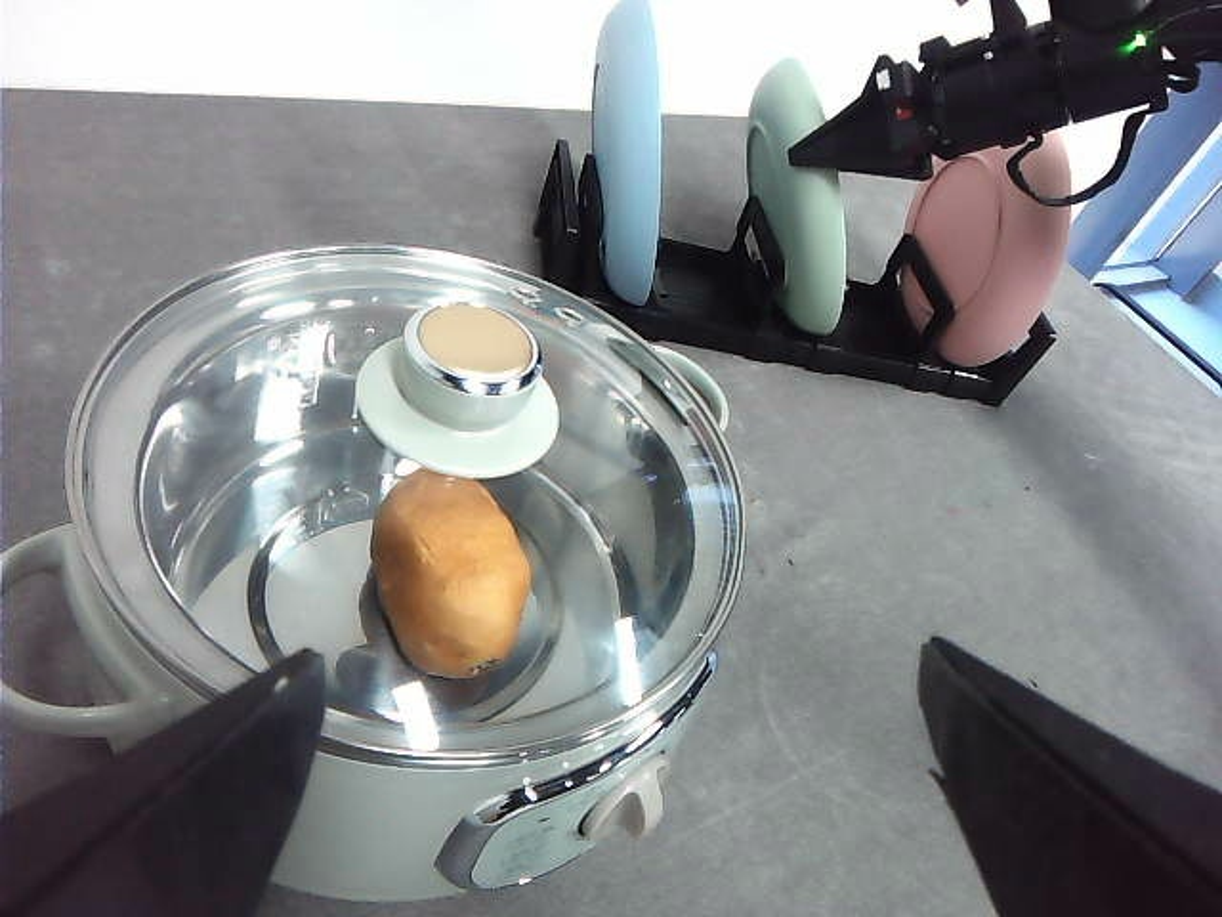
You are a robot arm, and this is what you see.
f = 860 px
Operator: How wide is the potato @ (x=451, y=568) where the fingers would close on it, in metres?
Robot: 0.062
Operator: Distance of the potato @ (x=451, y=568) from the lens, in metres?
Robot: 0.338
